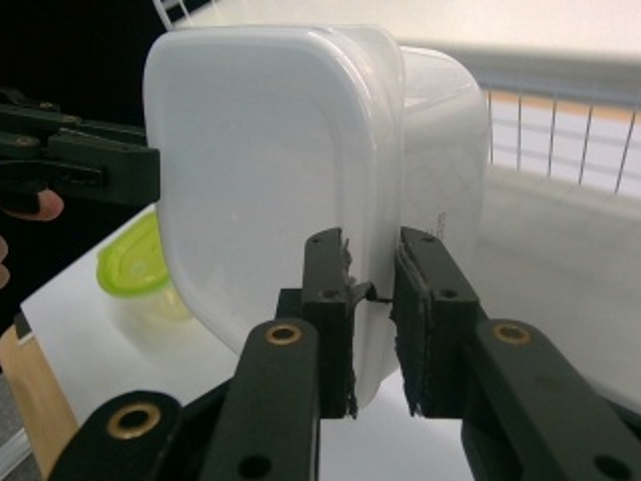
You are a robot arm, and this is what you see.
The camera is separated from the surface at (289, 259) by 15 cm.
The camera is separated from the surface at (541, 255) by 30 cm.
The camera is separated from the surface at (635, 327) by 25 cm.
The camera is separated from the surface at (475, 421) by 7 cm.
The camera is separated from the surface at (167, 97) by 17 cm.
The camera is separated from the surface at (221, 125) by 15 cm.
